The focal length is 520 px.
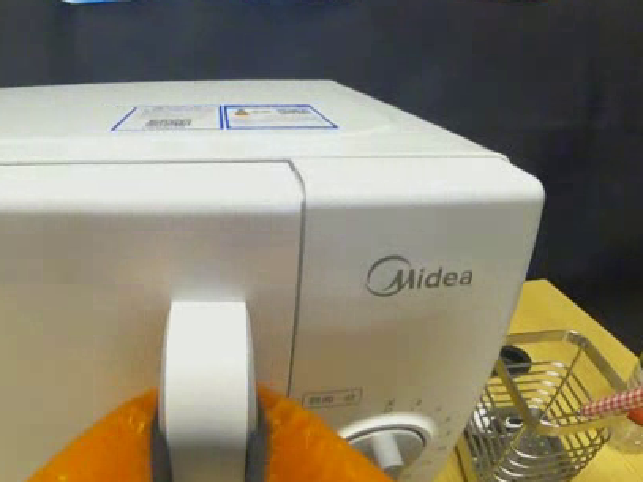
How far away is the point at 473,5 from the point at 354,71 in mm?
180

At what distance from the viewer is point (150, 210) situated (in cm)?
11.4

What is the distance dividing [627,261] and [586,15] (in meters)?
0.38

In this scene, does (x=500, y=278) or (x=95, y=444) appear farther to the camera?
(x=500, y=278)

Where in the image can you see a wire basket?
(534, 432)

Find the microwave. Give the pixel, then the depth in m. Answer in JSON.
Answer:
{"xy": [416, 234], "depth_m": 0.129}

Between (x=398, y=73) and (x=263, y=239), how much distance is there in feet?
1.61

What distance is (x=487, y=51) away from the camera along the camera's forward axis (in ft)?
1.83

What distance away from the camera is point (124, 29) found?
18.84 inches

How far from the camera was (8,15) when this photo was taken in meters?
0.44

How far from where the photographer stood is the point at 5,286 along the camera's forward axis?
11.5 cm

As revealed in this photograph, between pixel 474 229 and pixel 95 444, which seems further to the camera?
pixel 474 229

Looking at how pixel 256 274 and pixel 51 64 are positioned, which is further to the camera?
pixel 51 64

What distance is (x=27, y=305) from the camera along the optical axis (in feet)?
0.39

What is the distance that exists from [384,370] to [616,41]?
651mm

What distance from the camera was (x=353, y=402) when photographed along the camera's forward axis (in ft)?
0.49

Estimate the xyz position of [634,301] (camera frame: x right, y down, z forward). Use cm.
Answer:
(46.3, 11.0, 65.2)

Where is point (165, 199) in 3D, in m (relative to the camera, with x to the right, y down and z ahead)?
(-0.036, -0.011, 0.115)

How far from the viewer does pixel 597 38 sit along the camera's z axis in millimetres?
564
